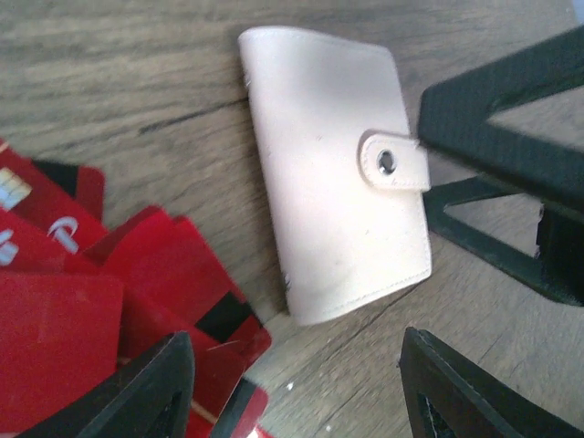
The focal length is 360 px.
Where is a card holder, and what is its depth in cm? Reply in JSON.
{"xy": [345, 169], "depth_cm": 13.4}
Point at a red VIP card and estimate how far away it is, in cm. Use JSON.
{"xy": [29, 193], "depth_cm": 9.3}
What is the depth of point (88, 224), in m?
0.099
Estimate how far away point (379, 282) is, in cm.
13.8
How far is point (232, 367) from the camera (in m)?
0.112
